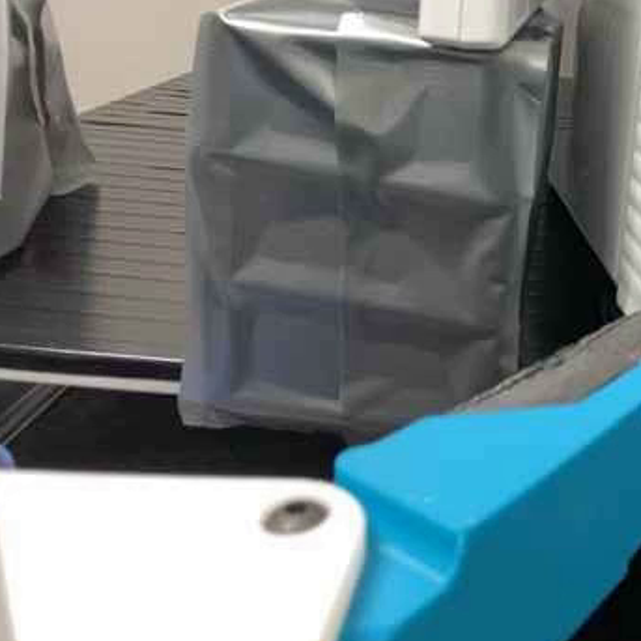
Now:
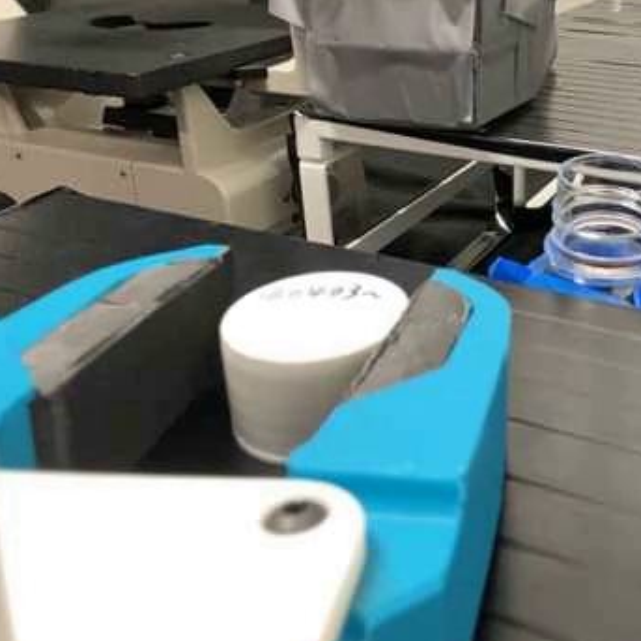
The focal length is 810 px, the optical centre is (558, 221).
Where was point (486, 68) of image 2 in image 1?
out of view
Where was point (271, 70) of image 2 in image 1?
out of view
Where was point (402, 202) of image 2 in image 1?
out of view
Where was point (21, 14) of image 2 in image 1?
out of view
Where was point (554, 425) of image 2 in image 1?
out of view
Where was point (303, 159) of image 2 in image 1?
out of view
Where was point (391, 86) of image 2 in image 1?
out of view
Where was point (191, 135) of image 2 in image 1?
out of view
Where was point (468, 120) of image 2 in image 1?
out of view
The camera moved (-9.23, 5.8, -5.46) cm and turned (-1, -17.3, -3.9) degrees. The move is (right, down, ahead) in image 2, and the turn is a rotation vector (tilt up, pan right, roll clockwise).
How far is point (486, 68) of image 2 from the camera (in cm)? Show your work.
In image 1: out of view, so can't triangulate
Depth ≈ 36.0 cm
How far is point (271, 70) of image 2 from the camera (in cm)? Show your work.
In image 1: out of view, so can't triangulate
Depth ≈ 41.5 cm
